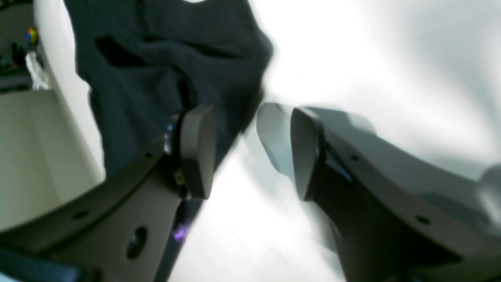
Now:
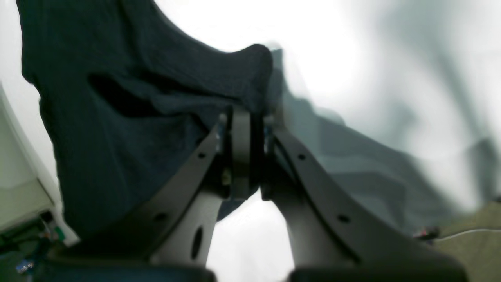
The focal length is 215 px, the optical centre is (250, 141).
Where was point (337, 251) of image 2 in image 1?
on the gripper
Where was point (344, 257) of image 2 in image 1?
on the gripper
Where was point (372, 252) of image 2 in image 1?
on the gripper
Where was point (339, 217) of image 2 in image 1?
on the gripper
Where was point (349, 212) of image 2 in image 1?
on the gripper
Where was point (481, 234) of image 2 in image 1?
out of view
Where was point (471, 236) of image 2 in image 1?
out of view
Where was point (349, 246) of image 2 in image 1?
on the gripper
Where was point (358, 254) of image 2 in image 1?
on the gripper
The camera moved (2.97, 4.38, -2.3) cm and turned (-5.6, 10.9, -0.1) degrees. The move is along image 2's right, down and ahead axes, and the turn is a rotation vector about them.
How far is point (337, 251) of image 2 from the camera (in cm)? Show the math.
Same point in image 1: it moves with the camera, so can't triangulate
Depth by eye ≈ 5.1 cm
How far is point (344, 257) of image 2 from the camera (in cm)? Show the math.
Same point in image 1: it moves with the camera, so can't triangulate
Depth by eye ≈ 4.9 cm
